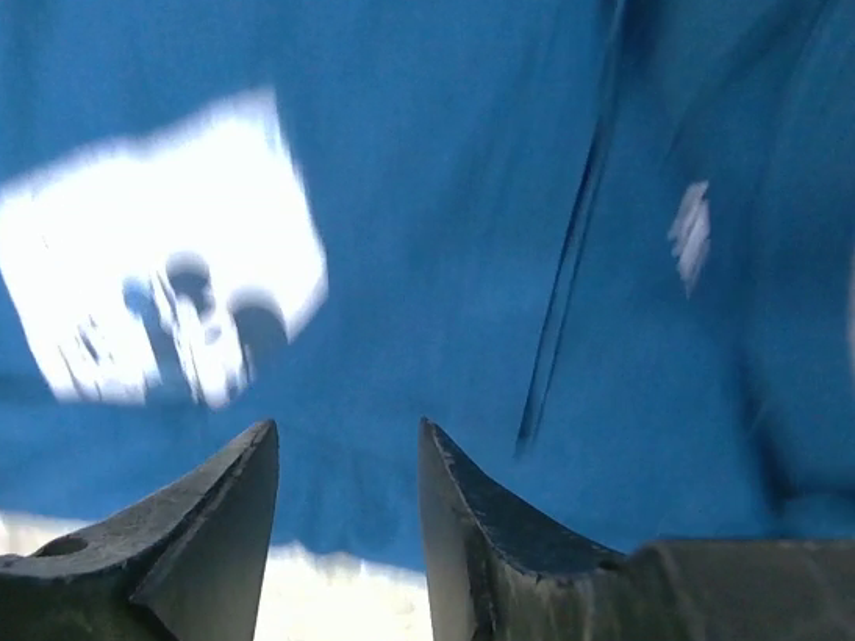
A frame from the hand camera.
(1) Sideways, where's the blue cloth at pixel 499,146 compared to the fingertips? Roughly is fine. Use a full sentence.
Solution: Measured sideways from the fingers, the position of the blue cloth at pixel 499,146 is 5 centimetres right.
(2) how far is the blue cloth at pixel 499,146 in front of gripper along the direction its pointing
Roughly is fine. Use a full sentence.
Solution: Along the tool axis, the blue cloth at pixel 499,146 sits beyond the tool tip by 9 centimetres.
